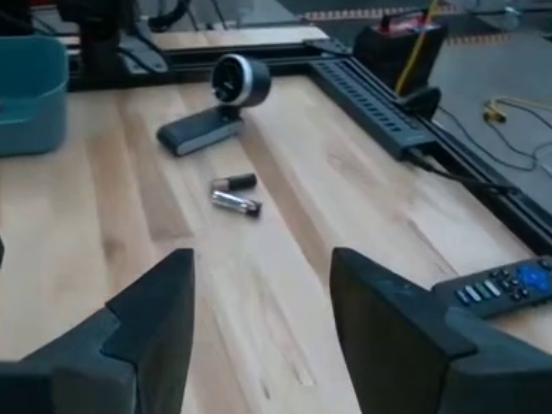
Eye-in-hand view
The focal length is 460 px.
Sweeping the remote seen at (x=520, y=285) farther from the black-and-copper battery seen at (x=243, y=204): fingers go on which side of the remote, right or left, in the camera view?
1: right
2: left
2: left

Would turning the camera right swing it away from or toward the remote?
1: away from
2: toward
2: toward

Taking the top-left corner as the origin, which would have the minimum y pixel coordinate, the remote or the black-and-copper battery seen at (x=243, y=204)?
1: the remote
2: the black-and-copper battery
2: the black-and-copper battery

